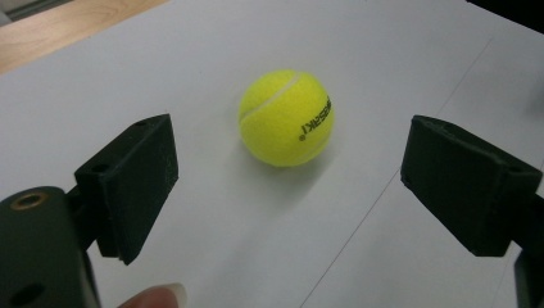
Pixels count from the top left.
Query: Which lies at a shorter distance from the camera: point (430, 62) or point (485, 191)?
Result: point (485, 191)
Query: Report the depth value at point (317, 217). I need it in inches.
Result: 7.6
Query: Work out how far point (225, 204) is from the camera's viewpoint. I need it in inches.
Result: 7.5
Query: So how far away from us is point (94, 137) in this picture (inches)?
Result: 8.3
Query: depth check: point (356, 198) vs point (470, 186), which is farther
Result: point (356, 198)
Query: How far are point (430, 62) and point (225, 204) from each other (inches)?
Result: 10.6
